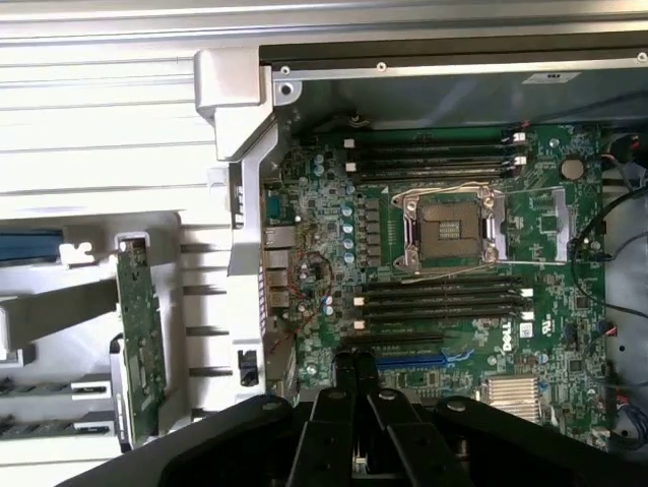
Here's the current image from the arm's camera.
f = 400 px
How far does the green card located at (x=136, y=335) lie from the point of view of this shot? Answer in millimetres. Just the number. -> 312
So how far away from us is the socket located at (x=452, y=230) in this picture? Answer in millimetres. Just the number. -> 358
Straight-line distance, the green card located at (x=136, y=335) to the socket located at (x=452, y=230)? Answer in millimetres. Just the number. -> 279
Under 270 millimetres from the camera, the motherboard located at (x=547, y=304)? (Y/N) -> N.
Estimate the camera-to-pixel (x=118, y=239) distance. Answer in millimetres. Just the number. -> 330
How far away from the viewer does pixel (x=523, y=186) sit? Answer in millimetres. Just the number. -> 359
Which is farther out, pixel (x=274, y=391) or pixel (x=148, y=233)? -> pixel (x=148, y=233)
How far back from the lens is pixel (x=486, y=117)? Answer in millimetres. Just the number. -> 330
